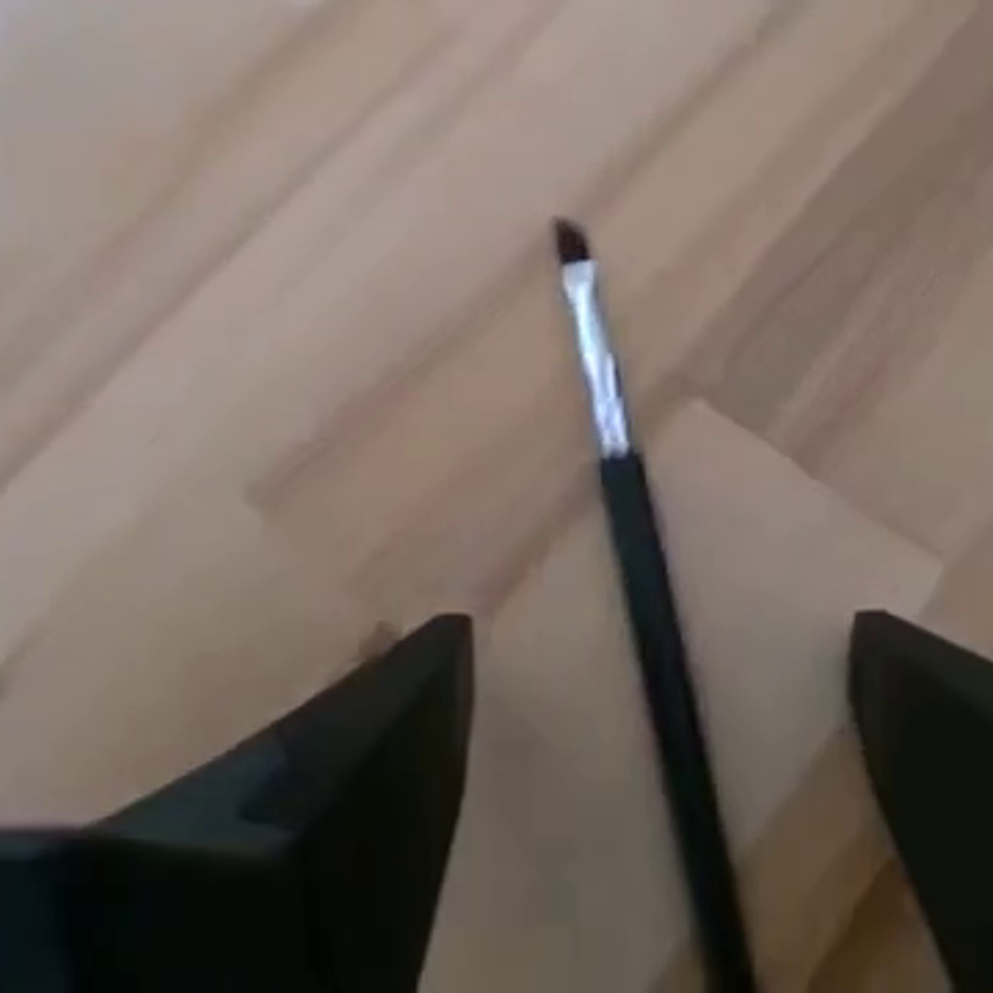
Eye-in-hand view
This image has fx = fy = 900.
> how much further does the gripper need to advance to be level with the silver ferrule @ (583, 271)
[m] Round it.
0.04 m
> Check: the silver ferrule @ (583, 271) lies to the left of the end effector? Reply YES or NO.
YES
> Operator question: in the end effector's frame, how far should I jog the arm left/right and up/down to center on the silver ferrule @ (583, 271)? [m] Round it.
0.01 m to the left, 0.04 m up
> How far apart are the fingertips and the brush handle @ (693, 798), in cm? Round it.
2 cm
